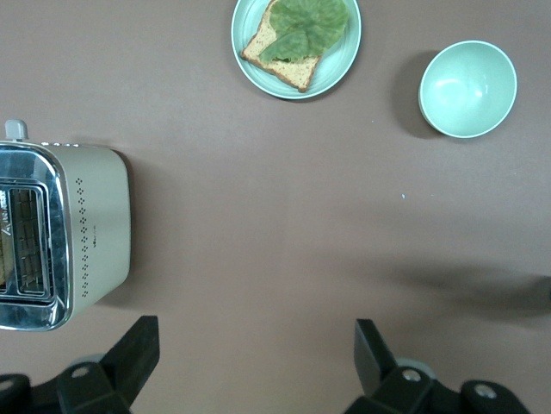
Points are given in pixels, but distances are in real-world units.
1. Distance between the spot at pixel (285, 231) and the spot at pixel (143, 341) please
45.3 cm
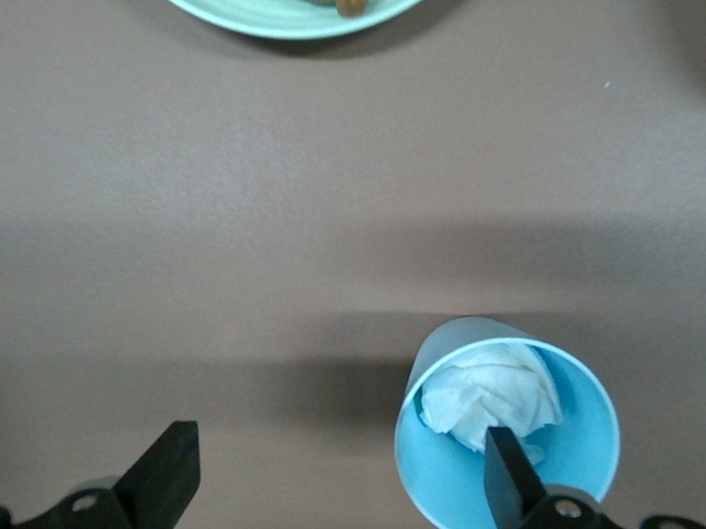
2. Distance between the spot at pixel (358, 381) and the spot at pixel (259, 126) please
13.6 cm
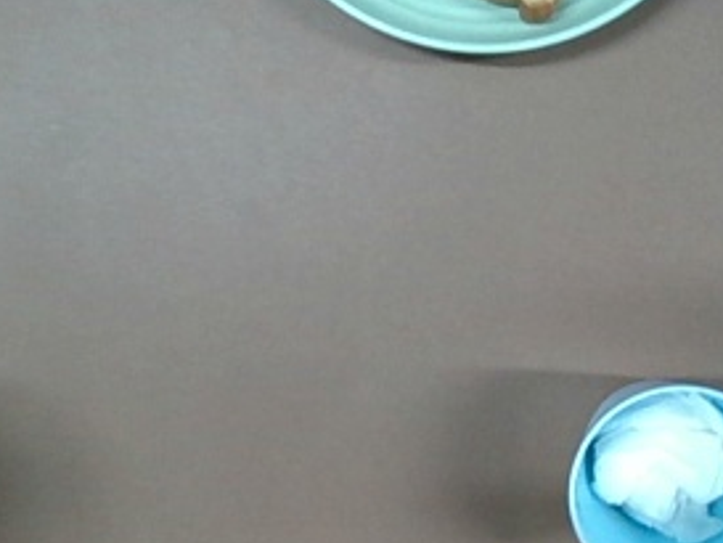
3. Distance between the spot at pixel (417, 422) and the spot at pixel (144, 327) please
12.3 cm
